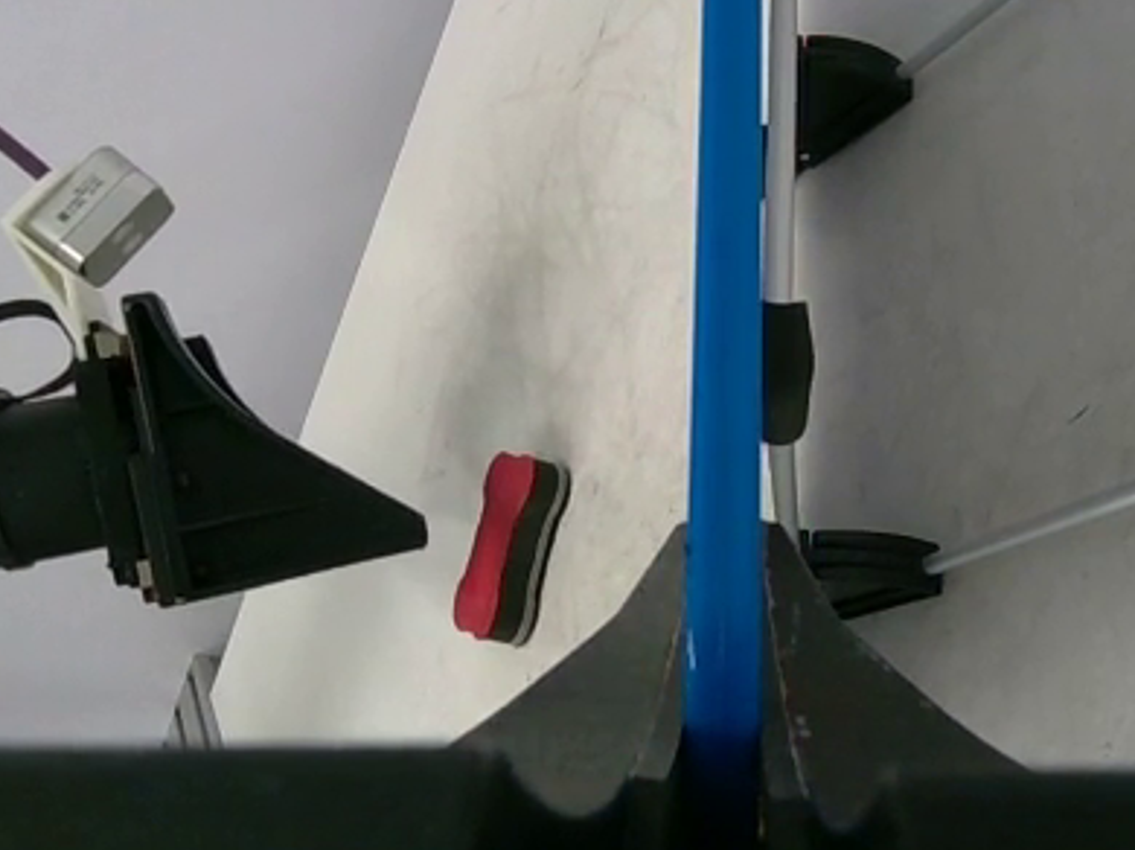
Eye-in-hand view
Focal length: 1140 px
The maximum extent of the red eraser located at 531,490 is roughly 7 centimetres.
